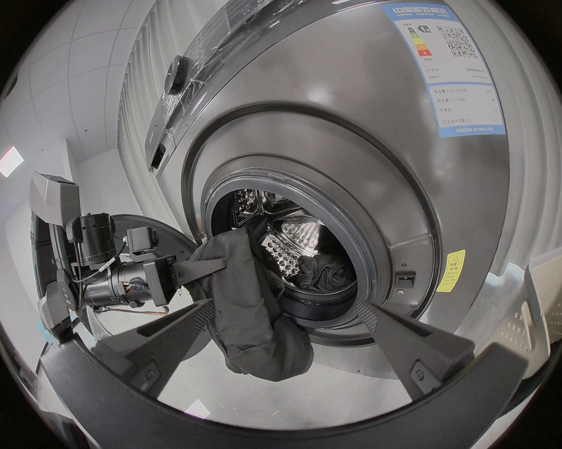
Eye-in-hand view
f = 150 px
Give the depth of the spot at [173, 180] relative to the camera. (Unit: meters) Approx. 0.268 meters
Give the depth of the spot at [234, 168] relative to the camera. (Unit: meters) Approx. 0.185 meters
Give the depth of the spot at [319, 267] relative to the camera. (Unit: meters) Approx. 0.396 meters
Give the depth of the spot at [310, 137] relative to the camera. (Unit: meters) Approx. 0.121 meters
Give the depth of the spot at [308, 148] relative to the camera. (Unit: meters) Approx. 0.128 meters
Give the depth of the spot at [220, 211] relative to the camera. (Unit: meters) Approx. 0.281 meters
